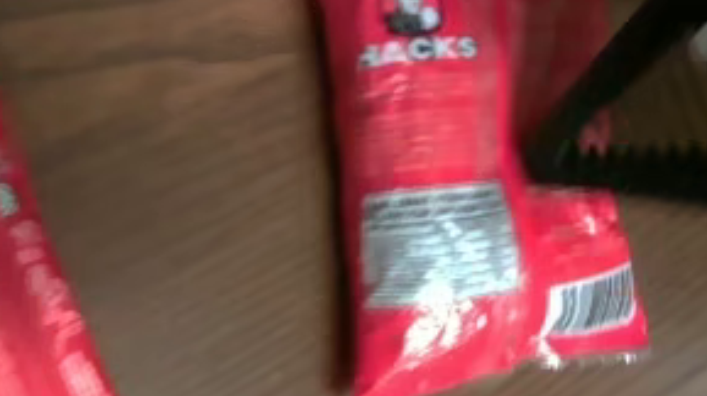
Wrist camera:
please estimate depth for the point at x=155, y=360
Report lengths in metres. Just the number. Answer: 0.198
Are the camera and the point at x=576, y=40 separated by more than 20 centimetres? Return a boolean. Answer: True
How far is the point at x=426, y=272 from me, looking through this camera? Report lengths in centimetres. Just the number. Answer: 20.5
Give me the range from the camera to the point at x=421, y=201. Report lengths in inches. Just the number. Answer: 8.1
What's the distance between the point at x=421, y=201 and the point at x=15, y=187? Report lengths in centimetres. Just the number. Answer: 9.9
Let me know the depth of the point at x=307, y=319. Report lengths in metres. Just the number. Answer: 0.221
